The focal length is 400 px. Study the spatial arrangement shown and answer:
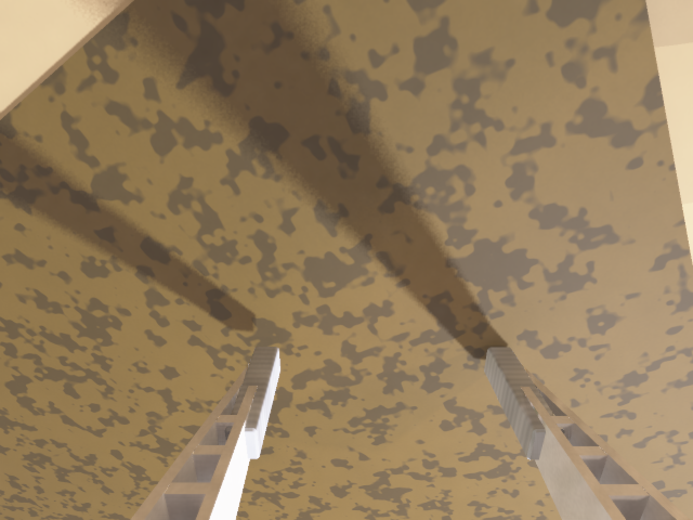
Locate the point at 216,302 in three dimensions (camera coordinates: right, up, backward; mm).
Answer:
(-36, -12, -112)

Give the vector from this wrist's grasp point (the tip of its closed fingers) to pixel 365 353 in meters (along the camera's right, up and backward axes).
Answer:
(-0.004, 0.000, -0.006)

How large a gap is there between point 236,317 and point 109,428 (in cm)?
8.4

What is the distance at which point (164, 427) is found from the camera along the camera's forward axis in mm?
148

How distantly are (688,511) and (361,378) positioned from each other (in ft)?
0.44

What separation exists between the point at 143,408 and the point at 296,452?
0.06 metres

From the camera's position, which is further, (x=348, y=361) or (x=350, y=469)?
(x=350, y=469)

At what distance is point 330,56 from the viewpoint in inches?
2.97

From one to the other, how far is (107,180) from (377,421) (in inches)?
4.19

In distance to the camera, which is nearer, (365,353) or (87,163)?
(87,163)

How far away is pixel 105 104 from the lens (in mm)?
84

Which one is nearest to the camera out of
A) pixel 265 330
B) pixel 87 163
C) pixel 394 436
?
pixel 87 163

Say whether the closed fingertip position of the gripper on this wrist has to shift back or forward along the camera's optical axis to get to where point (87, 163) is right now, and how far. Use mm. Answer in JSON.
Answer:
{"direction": "back", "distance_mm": 19}

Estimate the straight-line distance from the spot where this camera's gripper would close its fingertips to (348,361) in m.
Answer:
0.01

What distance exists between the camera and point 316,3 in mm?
71

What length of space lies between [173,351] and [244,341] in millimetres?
24

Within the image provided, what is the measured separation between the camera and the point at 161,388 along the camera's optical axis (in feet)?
0.44

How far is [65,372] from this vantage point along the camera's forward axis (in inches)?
5.33

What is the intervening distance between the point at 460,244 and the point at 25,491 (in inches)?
9.03

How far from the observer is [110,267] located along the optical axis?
0.11 meters

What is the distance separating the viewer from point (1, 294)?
4.65 inches

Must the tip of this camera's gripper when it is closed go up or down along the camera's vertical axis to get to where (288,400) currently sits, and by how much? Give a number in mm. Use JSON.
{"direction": "down", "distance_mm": 19}

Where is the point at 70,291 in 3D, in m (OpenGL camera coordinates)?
(-0.079, -0.009, -0.115)

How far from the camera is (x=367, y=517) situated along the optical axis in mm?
170

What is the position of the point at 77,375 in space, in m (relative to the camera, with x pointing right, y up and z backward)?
(-0.091, -0.039, -0.136)

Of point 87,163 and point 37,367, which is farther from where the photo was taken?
point 37,367

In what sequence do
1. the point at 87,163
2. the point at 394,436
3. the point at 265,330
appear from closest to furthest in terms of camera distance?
the point at 87,163, the point at 265,330, the point at 394,436
